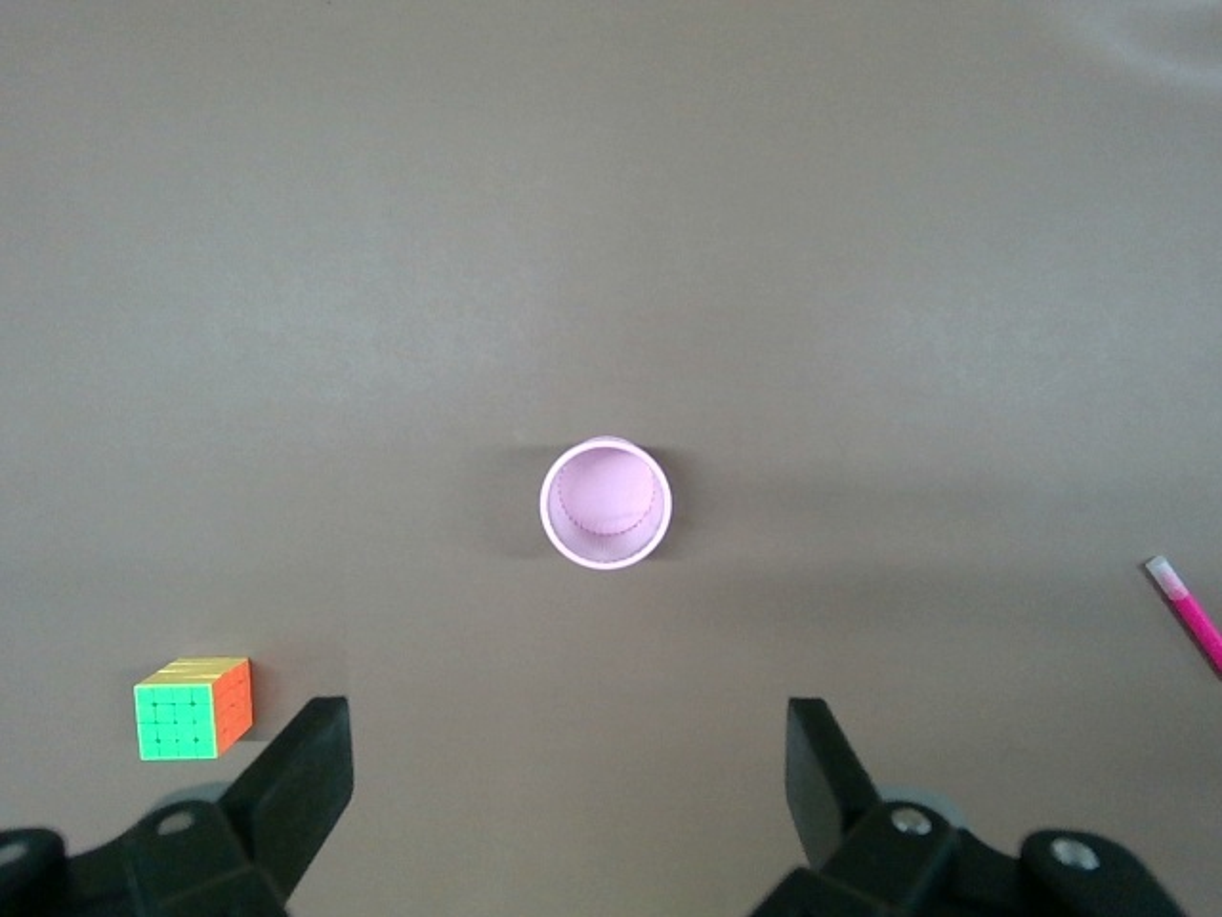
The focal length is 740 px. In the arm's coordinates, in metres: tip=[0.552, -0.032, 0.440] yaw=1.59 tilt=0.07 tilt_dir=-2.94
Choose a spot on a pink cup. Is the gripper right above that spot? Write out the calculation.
Pink cup: at (604, 501)
Where the gripper would land: (611, 532)
Offset right in the picture ≈ -0.006 m
Offset up in the picture ≈ 0.025 m
Picture right, in the arm's axes = (cos(yaw), sin(yaw)) = (cos(1.59), sin(1.59)) = (-0.019, 1.000)
Picture up, in the arm's axes = (-sin(yaw), cos(yaw)) = (-1.000, -0.019)
Move = offset right · picture right + offset up · picture up = -0.006 · (-0.019, 1.000) + 0.025 · (-1.000, -0.019) = (-0.025, -0.006) m
Target = tip + move = (0.552, -0.032) + (-0.025, -0.006) = (0.527, -0.038) m
Length of the move = √((-0.025)² + (-0.006)²) = 0.026 m
Lined up (within 0.02 m)? 0.026 ≥ 0.02, so no
